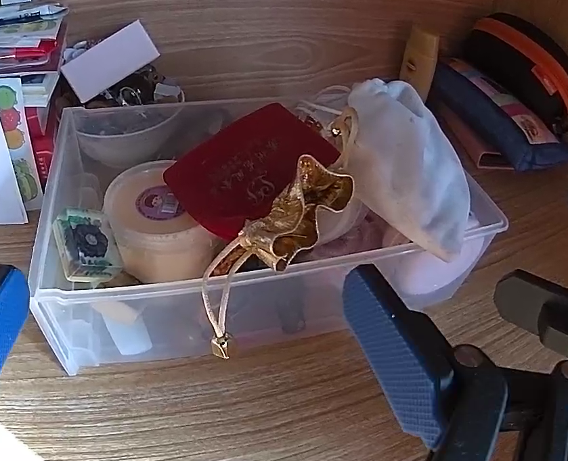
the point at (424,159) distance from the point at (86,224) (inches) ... 6.8
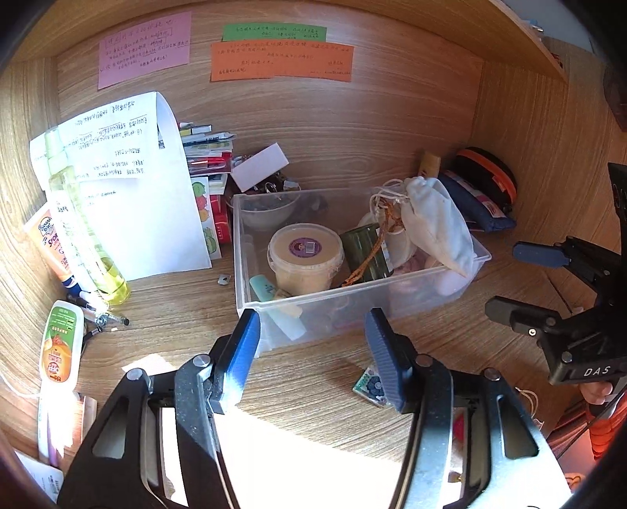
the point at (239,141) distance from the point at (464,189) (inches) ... 15.6
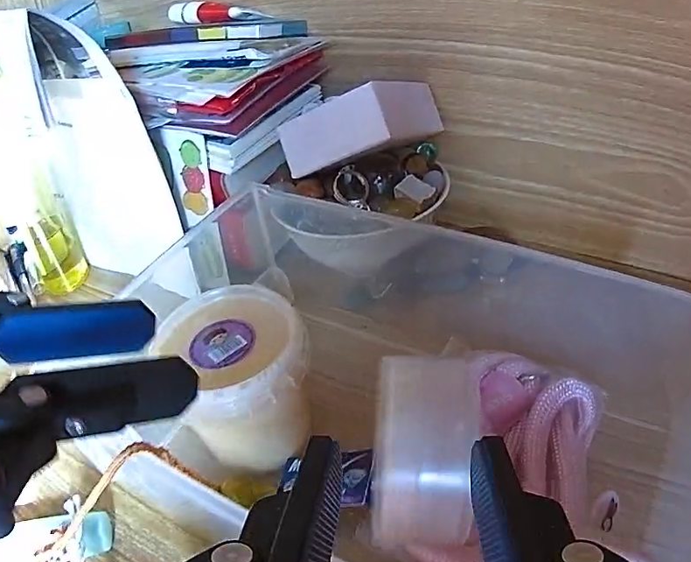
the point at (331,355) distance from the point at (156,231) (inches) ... 5.5
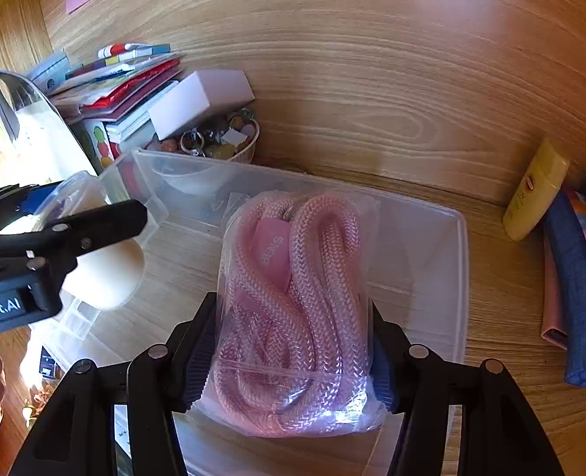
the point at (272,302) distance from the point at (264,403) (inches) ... 1.5
